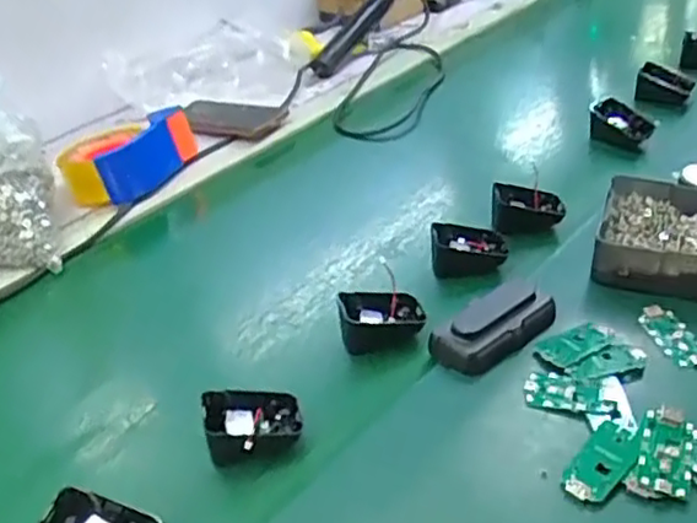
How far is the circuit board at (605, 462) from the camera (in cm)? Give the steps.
Opposite edges: (628, 429), (576, 499)
Actual span ≈ 5.6 cm
Span in pixels = √((628 - 576)² + (499 - 429)²) = 87 px
Focal length ≈ 730 px
Depth = focal length × actual span / span in pixels = 730 × 5.6 / 87 = 47.0 cm
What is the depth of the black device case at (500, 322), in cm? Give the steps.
Opposite edges: (440, 364), (546, 294)
Actual span ≈ 9.9 cm
Span in pixels = √((546 - 440)² + (364 - 294)²) = 127 px
Depth = focal length × actual span / span in pixels = 730 × 9.9 / 127 = 56.9 cm
